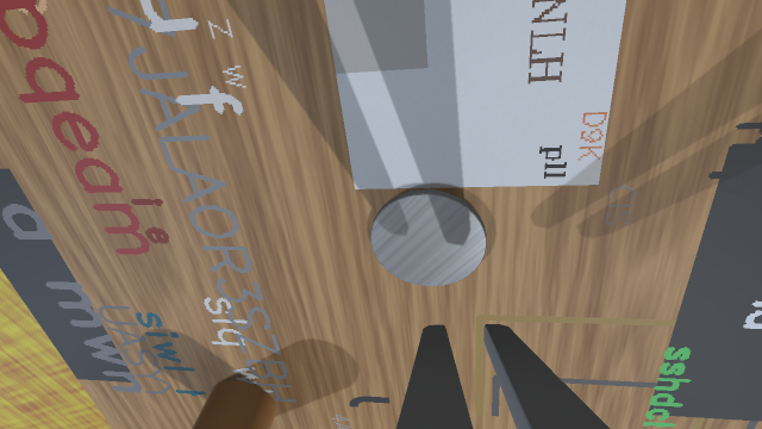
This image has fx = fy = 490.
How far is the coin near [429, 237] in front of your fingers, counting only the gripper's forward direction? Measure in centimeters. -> 1.2 centimeters
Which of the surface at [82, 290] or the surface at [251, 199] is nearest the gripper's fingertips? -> the surface at [251, 199]
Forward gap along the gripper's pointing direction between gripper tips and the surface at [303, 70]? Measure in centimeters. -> 0.7 centimeters
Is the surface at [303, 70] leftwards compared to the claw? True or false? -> true
